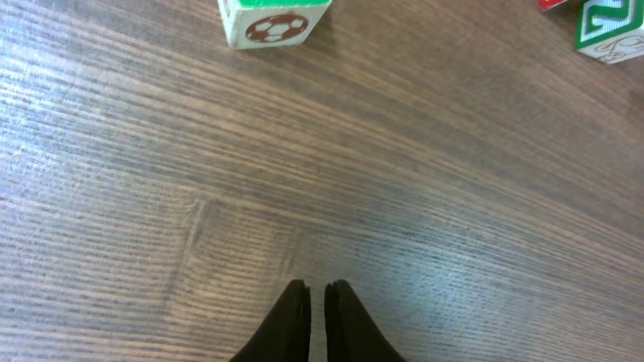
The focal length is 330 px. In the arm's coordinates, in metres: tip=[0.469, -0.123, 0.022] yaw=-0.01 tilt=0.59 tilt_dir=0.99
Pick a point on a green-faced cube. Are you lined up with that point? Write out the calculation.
Green-faced cube: at (611, 19)
Spot straight below the gripper: (290, 271)
Offset right in the image ≈ 0.160 m
Offset up in the image ≈ 0.121 m
Image right, in the arm's axes = (cos(yaw), sin(yaw)) = (cos(-0.01), sin(-0.01)) = (1.000, -0.010)
Image up, in the arm's axes = (-sin(yaw), cos(yaw)) = (0.010, 1.000)
Move = offset right * image right + offset up * image up = 0.160 * (1.000, -0.010) + 0.121 * (0.010, 1.000) = (0.161, 0.119) m
Target = tip + move = (0.469, -0.123) + (0.161, 0.119) = (0.630, -0.004) m
Distance to move = sqrt(0.161^2 + 0.119^2) = 0.200 m
Lined up (within 0.02 m)? 0.200 >= 0.02, so no
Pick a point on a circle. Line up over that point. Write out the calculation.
Circle: at (278, 28)
Spot straight below the gripper: (290, 271)
Offset right in the image ≈ -0.010 m
Offset up in the image ≈ 0.086 m
Image right, in the arm's axes = (cos(yaw), sin(yaw)) = (cos(-0.01), sin(-0.01)) = (1.000, -0.010)
Image up, in the arm's axes = (-sin(yaw), cos(yaw)) = (0.010, 1.000)
Move = offset right * image right + offset up * image up = -0.010 * (1.000, -0.010) + 0.086 * (0.010, 1.000) = (-0.009, 0.086) m
Target = tip + move = (0.469, -0.123) + (-0.009, 0.086) = (0.460, -0.037) m
Distance to move = sqrt((-0.009)^2 + 0.086^2) = 0.086 m
Already lined up (within 0.02 m)? 0.086 >= 0.02, so no
